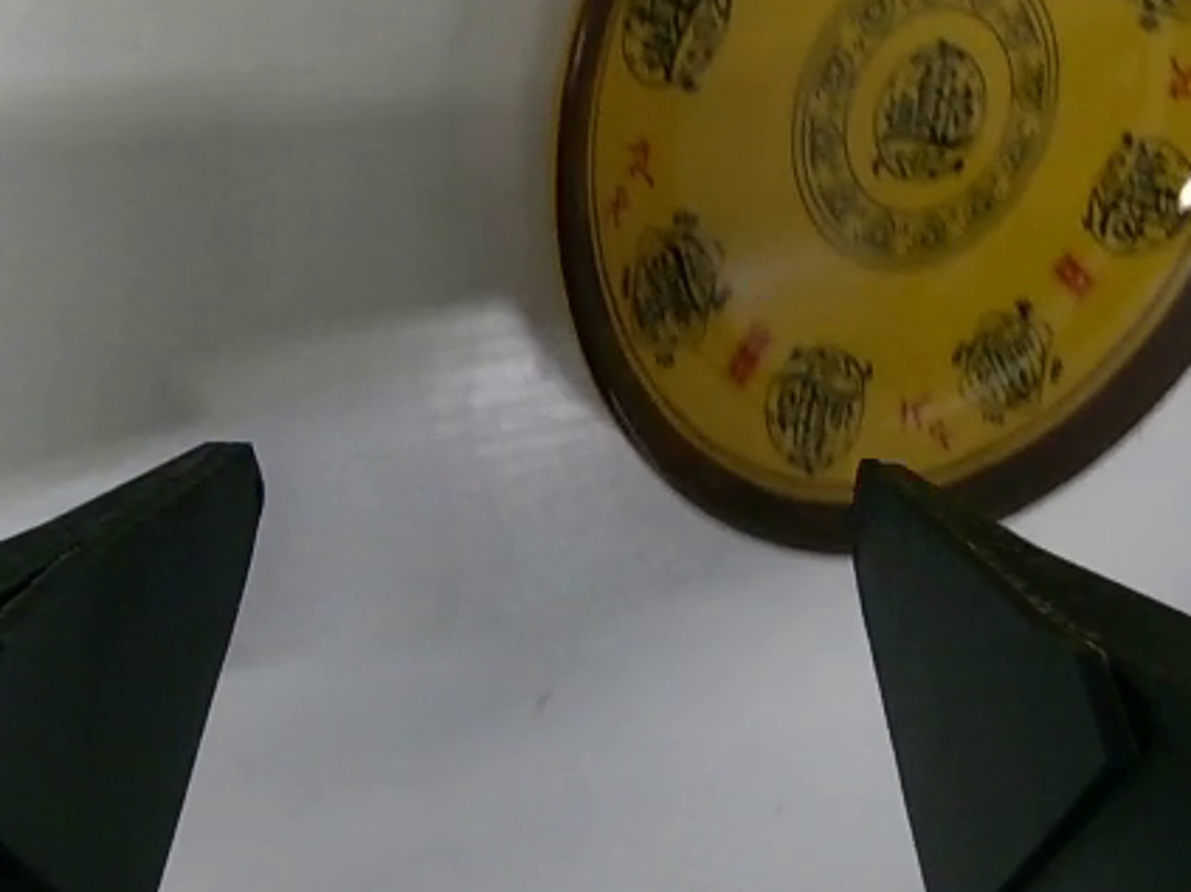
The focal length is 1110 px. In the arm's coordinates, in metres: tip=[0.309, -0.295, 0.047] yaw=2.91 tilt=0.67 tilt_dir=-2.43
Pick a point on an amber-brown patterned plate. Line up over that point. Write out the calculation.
Amber-brown patterned plate: pixel (944, 71)
Going straight down, the gripper lands at: (471, 398)
Offset right in the picture ≈ 0.083 m
Offset up in the picture ≈ 0.049 m
Picture right, in the arm's axes = (cos(yaw), sin(yaw)) = (cos(2.91), sin(2.91)) = (-0.973, 0.230)
Picture up, in the arm's axes = (-sin(yaw), cos(yaw)) = (-0.230, -0.973)
Move = offset right * picture right + offset up * picture up = 0.083 * (-0.973, 0.230) + 0.049 * (-0.230, -0.973) = (-0.092, -0.029) m
New position = tip + move = (0.309, -0.295) + (-0.092, -0.029) = (0.217, -0.324) m
Length of the move = sqrt((-0.092)^2 + (-0.029)^2) = 0.096 m
Lined up before moving (within 0.02 m)? 0.096 >= 0.02, so no
